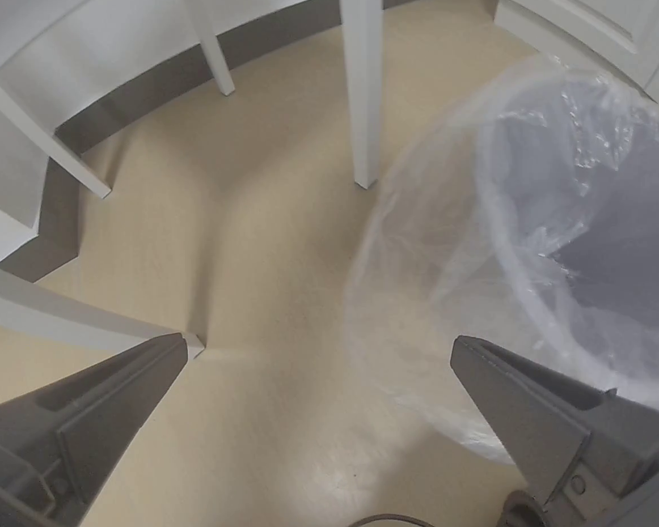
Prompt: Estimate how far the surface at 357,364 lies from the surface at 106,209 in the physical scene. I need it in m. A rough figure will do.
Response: 0.51m

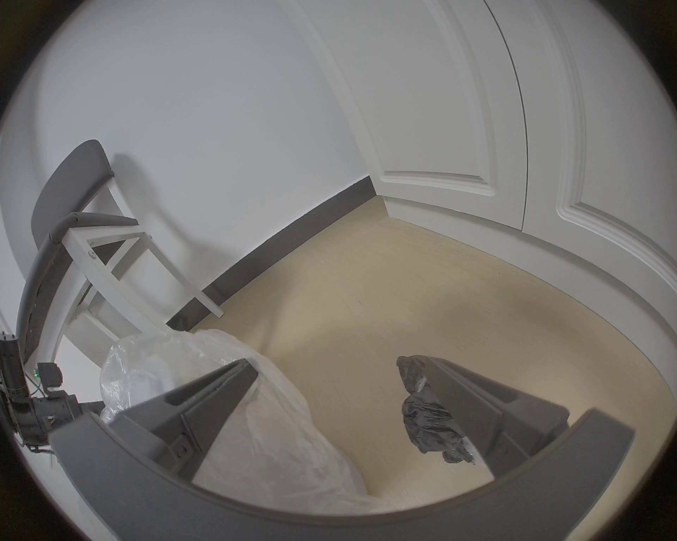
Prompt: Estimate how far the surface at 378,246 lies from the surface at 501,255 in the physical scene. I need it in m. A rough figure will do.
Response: 0.30m

